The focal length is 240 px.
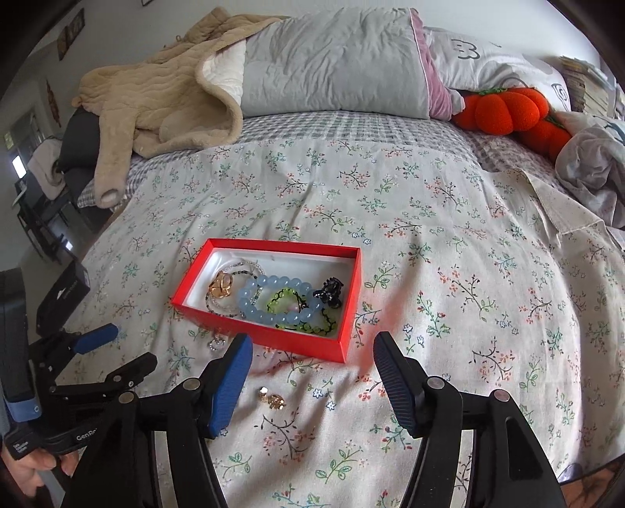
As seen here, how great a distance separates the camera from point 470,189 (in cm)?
33.8

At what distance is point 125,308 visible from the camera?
28.3 centimetres

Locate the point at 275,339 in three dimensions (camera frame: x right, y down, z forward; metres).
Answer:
(-0.033, 0.056, 0.203)

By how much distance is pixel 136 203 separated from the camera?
0.530 m

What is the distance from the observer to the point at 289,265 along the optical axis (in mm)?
245

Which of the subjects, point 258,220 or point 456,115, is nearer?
point 258,220

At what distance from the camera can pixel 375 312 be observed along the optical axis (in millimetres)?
244

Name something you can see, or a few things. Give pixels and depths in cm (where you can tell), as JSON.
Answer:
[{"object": "blue bead bracelet", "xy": [274, 301]}, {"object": "beige fleece jacket", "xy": [156, 106], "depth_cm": 63.4}, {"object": "black phone box", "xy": [65, 293]}, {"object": "orange pumpkin plush", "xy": [504, 110]}, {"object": "gold ring", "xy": [272, 399]}, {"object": "small silver ring", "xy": [217, 342]}]

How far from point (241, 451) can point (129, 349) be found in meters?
0.212

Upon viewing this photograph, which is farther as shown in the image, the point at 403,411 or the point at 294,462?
the point at 294,462

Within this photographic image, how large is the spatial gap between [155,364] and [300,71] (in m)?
0.772

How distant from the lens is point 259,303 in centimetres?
22.4

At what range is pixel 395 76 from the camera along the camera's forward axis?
1.460 feet

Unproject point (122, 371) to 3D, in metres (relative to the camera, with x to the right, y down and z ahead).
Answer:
(-0.150, 0.075, 0.133)

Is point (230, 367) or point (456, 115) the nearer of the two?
point (230, 367)

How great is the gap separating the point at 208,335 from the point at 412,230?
0.289 meters

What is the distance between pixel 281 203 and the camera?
39.7 cm

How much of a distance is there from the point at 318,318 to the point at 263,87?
2.409 feet
